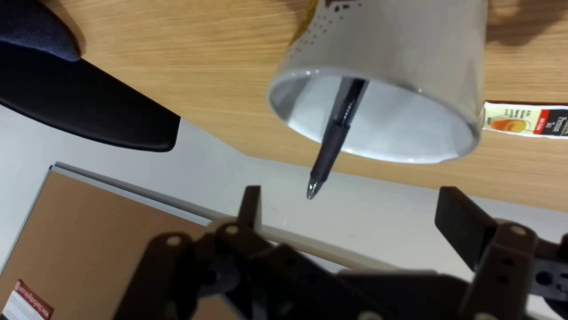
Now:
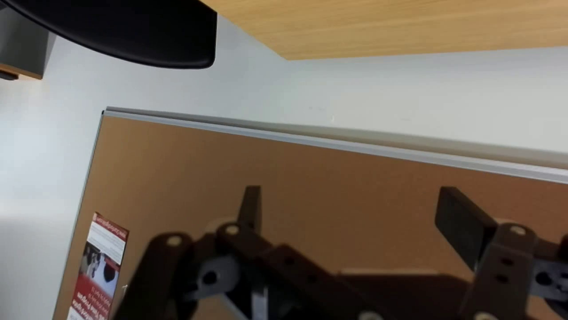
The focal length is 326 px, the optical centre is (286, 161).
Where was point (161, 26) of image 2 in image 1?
[124, 109]
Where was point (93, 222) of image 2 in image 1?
[14, 291]
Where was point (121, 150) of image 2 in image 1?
[63, 212]
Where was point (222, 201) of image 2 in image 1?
hidden
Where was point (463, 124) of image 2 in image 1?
[404, 251]
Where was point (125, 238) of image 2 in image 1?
[47, 317]
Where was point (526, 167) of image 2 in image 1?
hidden
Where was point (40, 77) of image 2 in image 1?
out of view
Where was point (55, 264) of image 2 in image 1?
out of view
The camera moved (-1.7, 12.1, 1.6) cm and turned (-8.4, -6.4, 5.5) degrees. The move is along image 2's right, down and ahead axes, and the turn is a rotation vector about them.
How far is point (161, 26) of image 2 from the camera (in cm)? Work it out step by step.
Match in image 1: (124, 109)
Lens distortion: small
With the camera's turn undone = (124, 109) rotated by (8.4, 6.4, -5.5) degrees = (157, 76)
Parallax in y = 76 - 26 = 50 px
Pixels from centre = 76 - 161 = -85 px
Depth = (focal length * move down - pixels from centre * move ahead) / parallax = (326 * 12.1 - (-85) * 1.6) / 50 = (3944.6 - (-136)) / 50 = 4080.6 / 50 = 81.6 cm
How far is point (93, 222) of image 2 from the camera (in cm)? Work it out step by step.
Match in image 1: (14, 291)
Lens distortion: small
With the camera's turn undone = (14, 291) rotated by (8.4, 6.4, -5.5) degrees = (91, 251)
Parallax in y = 251 - 222 = 29 px
Pixels from centre = 251 - 161 = 90 px
Depth = (focal length * move down - pixels from centre * move ahead) / parallax = (326 * 12.1 - 90 * 1.6) / 29 = (3944.6 - 144) / 29 = 3800.6 / 29 = 131.1 cm
